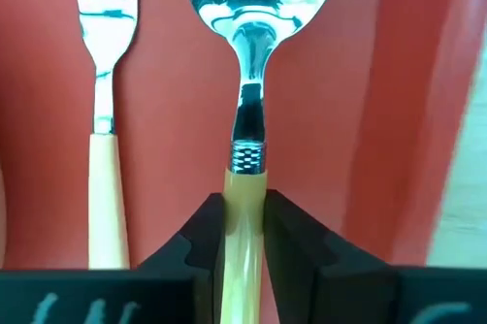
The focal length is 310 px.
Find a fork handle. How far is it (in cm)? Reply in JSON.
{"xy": [108, 254], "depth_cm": 12.8}
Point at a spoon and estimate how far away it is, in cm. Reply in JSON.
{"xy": [257, 8], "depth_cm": 9.0}
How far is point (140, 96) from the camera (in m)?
0.121
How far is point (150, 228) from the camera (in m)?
0.135
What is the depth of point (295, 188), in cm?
11.9
